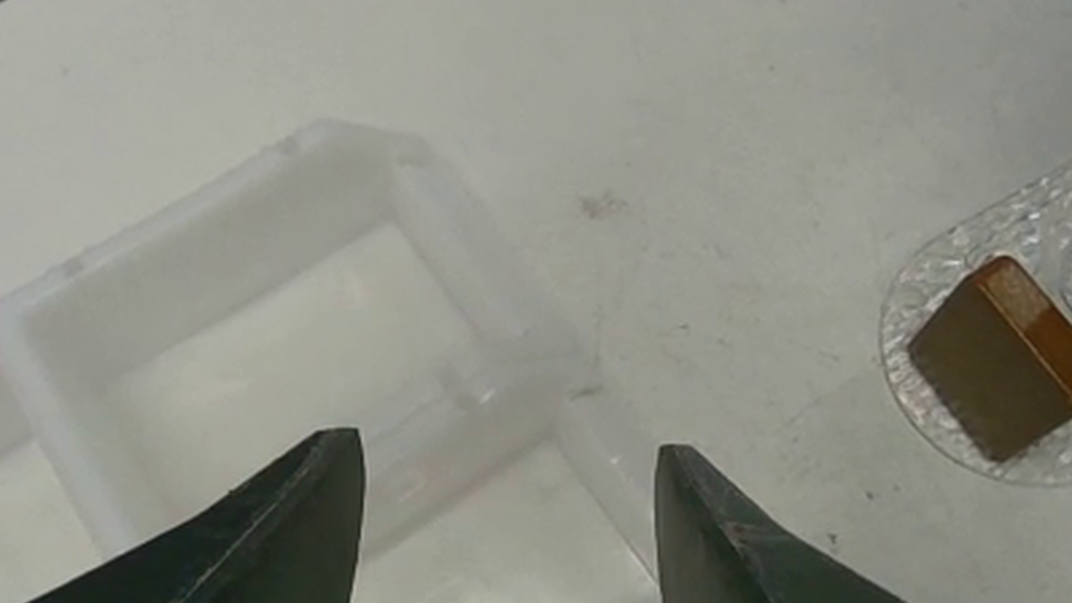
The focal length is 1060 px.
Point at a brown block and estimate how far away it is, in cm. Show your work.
Location: (1003, 353)
Edge pixels: (954, 293), (1057, 425)
Apparent span = √((1057 - 954)² + (425 - 293)²) = 167 px
True span ≈ 5.7 cm
Depth = focal length · true span / apparent span = 1060 · 5.7 / 167 = 36.2 cm
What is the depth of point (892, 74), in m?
0.490
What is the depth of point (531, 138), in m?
0.484
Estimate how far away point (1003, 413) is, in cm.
39.2
